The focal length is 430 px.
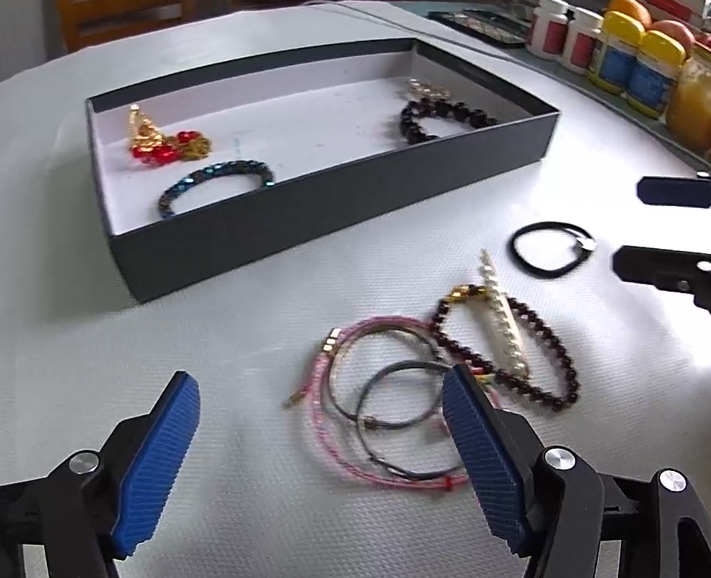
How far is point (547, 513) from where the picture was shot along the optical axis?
2.61 inches

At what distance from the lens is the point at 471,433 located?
0.10 m

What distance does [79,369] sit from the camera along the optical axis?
148 millimetres

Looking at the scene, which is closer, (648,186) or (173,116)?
(648,186)

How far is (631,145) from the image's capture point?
0.34 meters

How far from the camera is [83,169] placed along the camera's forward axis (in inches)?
9.42

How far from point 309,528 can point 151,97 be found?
11.08 inches

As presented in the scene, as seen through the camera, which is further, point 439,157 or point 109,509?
point 439,157

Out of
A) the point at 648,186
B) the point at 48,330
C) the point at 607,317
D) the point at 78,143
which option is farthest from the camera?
the point at 78,143

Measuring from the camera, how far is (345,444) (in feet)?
0.47

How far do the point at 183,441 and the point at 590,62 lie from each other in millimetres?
615

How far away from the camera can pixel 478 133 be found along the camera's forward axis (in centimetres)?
22.1

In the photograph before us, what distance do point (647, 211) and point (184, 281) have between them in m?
0.32

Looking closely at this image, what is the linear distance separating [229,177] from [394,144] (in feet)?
0.37

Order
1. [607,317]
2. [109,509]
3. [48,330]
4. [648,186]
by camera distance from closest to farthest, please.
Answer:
[109,509] → [48,330] → [607,317] → [648,186]

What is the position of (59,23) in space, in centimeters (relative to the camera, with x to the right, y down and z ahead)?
(-83.4, -75.7, 81.6)

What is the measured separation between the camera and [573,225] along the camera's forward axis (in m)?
0.24

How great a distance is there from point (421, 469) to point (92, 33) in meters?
1.29

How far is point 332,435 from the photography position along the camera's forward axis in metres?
0.14

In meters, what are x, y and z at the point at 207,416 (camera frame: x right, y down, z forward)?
(-0.053, 0.047, 0.144)

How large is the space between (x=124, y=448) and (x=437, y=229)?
0.18 metres

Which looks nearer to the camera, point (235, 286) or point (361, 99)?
point (235, 286)

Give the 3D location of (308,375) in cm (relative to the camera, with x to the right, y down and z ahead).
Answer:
(-1.8, 3.3, 16.0)
